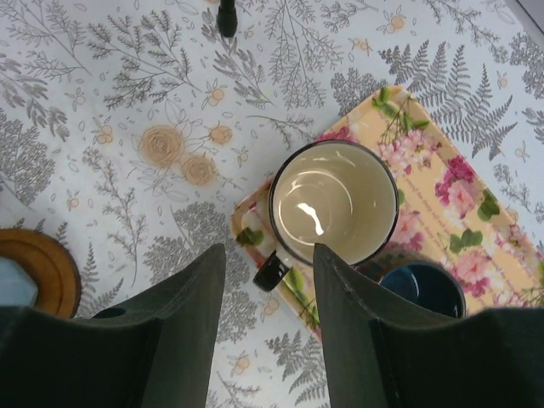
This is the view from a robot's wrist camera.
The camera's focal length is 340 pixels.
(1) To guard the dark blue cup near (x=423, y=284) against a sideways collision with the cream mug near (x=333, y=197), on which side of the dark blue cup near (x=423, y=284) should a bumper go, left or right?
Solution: left
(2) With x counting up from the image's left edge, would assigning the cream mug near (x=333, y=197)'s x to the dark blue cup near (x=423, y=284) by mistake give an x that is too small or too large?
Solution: too small
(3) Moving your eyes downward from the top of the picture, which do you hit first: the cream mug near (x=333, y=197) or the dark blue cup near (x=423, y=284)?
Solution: the cream mug
